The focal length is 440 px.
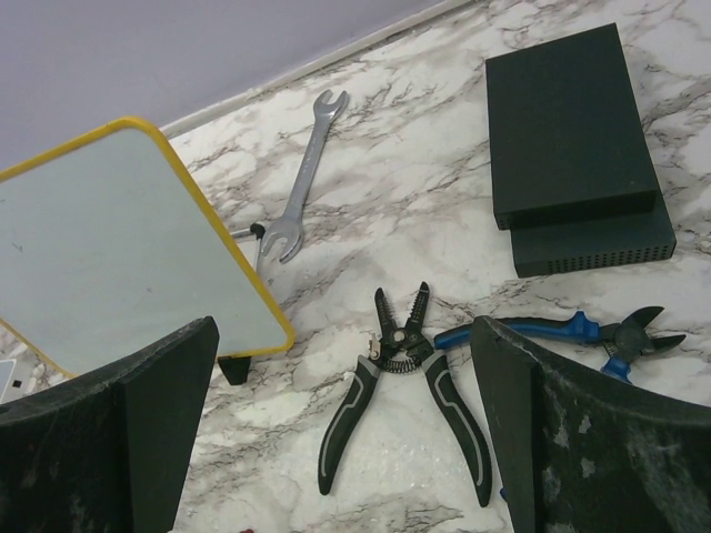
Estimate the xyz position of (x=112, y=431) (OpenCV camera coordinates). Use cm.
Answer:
(-5.0, 3.3, 8.8)

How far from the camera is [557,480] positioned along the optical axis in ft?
0.273

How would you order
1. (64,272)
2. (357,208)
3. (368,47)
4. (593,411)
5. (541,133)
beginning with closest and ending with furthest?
(593,411) < (541,133) < (64,272) < (357,208) < (368,47)

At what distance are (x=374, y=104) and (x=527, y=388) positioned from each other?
0.442 metres

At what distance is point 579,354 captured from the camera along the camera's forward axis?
29.0cm

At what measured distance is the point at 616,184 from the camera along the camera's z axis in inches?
11.07

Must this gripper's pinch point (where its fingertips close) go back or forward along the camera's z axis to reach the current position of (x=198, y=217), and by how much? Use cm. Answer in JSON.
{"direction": "forward", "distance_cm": 14.3}

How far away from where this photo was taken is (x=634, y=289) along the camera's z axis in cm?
29.4

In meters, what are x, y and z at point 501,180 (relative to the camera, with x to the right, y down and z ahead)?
(0.104, -0.065, 0.317)

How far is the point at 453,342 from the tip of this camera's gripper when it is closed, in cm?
19.0

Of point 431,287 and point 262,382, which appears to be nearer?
point 431,287

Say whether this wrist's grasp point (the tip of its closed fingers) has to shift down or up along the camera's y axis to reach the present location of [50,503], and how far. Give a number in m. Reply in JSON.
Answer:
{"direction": "down", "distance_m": 0.019}

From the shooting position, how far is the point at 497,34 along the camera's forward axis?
0.452m

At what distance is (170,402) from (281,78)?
56.1 cm

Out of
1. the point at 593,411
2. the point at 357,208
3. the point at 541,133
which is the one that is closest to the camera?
the point at 593,411

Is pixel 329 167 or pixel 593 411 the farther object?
pixel 329 167

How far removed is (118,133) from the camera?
262mm

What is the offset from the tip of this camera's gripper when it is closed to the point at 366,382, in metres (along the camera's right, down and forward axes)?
(0.011, 0.068, 0.187)

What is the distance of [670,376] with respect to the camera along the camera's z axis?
0.264m

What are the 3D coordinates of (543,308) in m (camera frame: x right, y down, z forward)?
(0.134, 0.028, 0.314)

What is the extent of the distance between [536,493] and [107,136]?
0.288 m

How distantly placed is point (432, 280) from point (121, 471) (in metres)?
0.294

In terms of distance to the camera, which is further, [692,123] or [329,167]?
[329,167]

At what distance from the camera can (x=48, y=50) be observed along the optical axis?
1.825 feet

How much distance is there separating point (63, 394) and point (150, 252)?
25.9 centimetres

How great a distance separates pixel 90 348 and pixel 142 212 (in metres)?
0.207

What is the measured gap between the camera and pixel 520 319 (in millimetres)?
300
